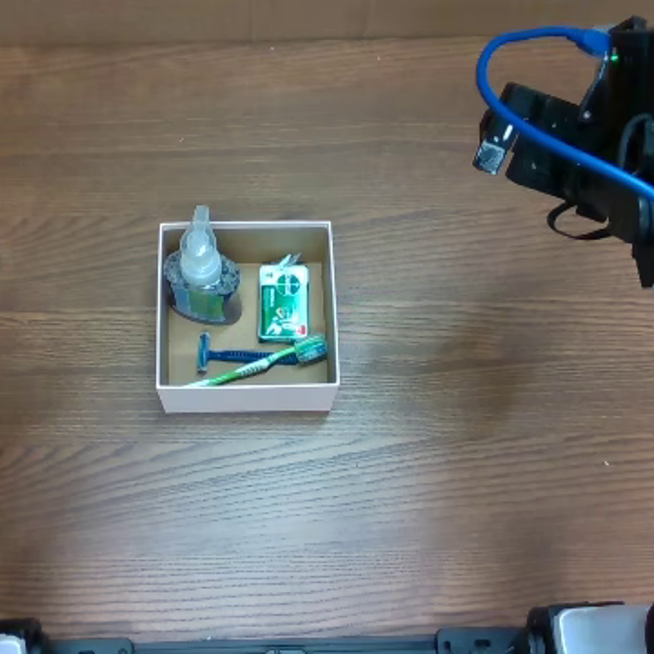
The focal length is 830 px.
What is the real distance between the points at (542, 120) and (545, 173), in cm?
4.0
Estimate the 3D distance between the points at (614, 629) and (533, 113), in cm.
37.6
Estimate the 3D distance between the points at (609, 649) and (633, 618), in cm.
5.2
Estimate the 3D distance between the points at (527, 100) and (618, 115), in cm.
11.2
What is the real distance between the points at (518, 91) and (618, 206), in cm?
17.3
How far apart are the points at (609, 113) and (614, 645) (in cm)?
36.6
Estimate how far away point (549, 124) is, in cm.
61.5
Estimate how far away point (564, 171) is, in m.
0.602
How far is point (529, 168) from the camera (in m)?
0.626
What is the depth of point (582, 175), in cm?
58.5
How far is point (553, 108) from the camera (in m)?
0.611
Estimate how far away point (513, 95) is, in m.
0.625
